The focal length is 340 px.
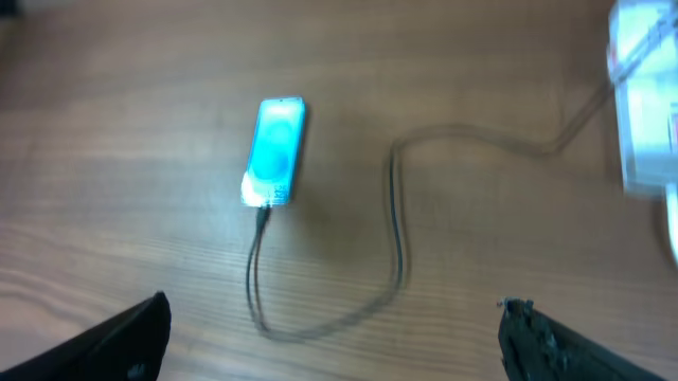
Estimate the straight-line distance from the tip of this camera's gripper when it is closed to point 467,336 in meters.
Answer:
0.283

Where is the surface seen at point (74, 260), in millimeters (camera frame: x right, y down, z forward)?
(-383, 105, 499)

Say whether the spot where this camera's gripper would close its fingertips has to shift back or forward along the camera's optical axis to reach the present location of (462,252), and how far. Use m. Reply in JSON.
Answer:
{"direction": "forward", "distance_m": 0.258}

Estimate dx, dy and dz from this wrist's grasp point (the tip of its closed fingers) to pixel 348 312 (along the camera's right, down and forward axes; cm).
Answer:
(1.3, 9.6, 27.0)

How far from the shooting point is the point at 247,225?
436mm

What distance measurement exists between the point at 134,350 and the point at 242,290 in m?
0.346

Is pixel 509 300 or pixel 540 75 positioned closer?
pixel 509 300

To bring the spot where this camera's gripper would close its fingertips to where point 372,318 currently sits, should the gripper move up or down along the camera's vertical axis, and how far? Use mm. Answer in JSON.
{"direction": "down", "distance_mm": 99}

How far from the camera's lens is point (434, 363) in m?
0.326

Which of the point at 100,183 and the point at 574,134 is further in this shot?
the point at 100,183

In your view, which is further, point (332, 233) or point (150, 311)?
point (332, 233)

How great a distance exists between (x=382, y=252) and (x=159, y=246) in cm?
30.4

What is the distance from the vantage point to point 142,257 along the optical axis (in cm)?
46.6

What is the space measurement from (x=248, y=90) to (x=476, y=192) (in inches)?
13.95

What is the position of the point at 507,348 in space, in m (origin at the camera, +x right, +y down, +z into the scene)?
(0.046, 0.043, 0.091)

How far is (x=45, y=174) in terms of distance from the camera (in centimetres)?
58.6

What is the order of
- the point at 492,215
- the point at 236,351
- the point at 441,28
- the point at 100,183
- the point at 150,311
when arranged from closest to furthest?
the point at 150,311 → the point at 492,215 → the point at 236,351 → the point at 441,28 → the point at 100,183

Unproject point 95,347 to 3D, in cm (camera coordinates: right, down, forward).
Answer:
(-4.7, 3.1, 6.6)

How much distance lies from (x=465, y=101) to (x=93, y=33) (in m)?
0.746

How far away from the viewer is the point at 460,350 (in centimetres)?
32.4

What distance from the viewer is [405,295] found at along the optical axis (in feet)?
1.164

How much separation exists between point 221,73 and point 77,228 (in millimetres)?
325

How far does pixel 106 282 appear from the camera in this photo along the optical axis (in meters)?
0.469

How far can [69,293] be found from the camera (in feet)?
1.577

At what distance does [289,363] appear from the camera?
36.4 centimetres

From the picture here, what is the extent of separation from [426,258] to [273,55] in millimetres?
378

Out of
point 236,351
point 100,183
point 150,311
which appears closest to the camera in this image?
point 150,311
